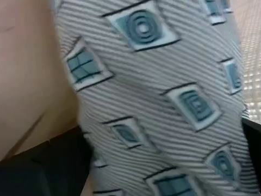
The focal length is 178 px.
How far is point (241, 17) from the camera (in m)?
0.20
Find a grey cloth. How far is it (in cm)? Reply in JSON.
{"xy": [143, 147], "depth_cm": 6.6}
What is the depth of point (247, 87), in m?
0.12
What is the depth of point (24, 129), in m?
0.08
